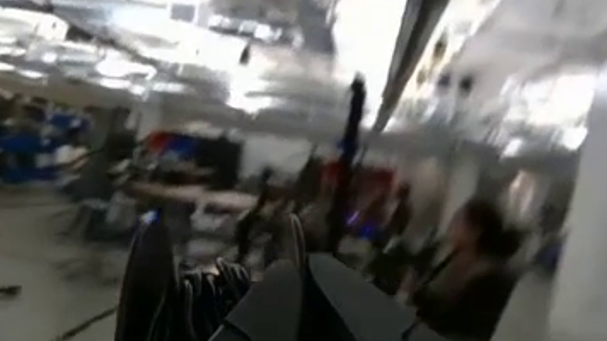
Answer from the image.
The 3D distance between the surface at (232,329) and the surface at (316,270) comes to 1 inch.
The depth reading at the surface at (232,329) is 3 inches.
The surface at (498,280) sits 101 inches from the camera.
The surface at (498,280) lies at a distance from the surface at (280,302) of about 106 inches.
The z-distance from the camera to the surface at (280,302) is 3 inches.
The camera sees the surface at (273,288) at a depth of 3 inches.
